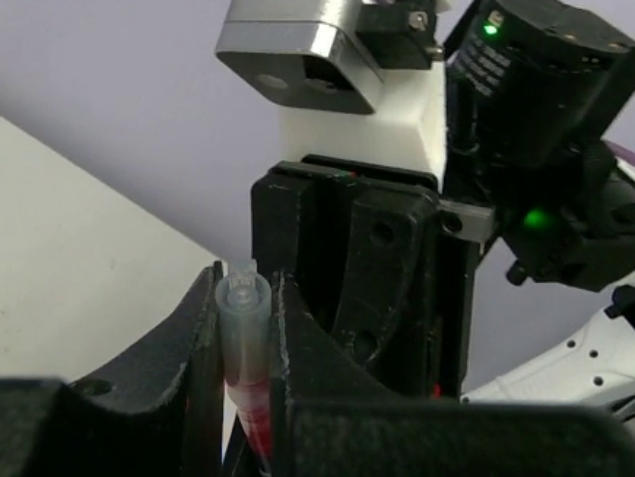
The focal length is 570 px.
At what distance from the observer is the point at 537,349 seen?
79.4 cm

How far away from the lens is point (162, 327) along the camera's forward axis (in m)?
0.10

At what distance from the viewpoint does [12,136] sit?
0.77 meters

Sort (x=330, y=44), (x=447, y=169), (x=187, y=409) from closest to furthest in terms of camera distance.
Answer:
(x=187, y=409), (x=330, y=44), (x=447, y=169)

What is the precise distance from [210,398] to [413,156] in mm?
106

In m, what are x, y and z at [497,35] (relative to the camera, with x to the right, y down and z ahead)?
(0.066, -0.074, 0.211)

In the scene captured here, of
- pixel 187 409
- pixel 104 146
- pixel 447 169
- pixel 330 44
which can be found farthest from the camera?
pixel 104 146

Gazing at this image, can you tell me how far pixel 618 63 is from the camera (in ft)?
0.68

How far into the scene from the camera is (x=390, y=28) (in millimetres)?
149

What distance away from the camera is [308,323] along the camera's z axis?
107 millimetres

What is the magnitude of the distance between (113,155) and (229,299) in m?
0.77

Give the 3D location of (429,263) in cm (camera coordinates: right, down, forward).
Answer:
(3.3, 0.7, 17.4)

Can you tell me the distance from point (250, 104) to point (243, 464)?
23.96 inches

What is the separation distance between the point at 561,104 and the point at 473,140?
3.4 cm

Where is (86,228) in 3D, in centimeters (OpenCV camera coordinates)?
(-29.6, -1.3, 71.3)

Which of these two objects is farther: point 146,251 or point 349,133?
point 146,251

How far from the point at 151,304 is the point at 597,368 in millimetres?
469

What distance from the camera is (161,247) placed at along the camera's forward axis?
0.76 meters

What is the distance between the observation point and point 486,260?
0.75 metres

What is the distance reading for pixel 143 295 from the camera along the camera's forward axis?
68.0cm

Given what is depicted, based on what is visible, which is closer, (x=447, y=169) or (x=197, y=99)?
(x=447, y=169)

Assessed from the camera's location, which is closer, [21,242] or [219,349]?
[219,349]

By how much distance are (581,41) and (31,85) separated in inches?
31.58
